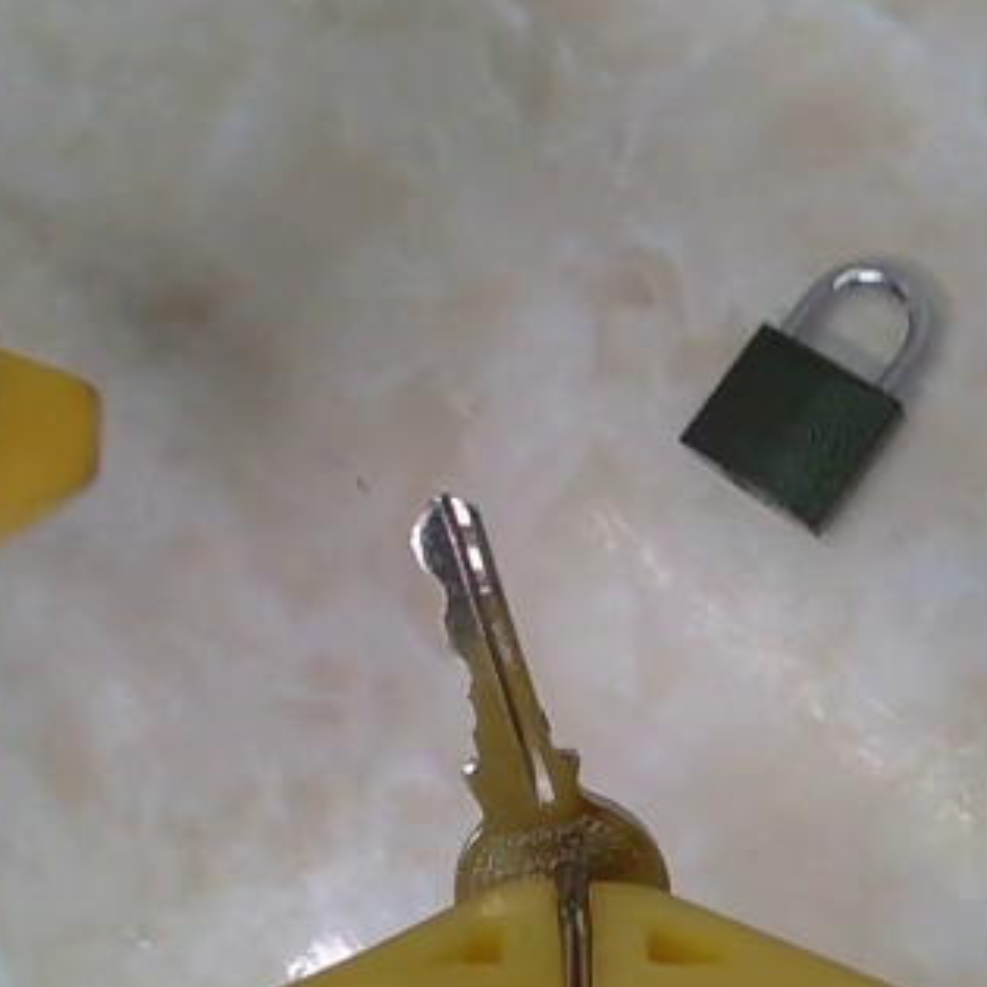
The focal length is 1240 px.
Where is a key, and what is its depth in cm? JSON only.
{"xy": [546, 825], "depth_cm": 9.6}
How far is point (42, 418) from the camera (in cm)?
17.2
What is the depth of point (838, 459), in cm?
22.2
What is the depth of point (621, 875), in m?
0.095
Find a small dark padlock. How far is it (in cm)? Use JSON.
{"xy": [791, 424], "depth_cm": 22.6}
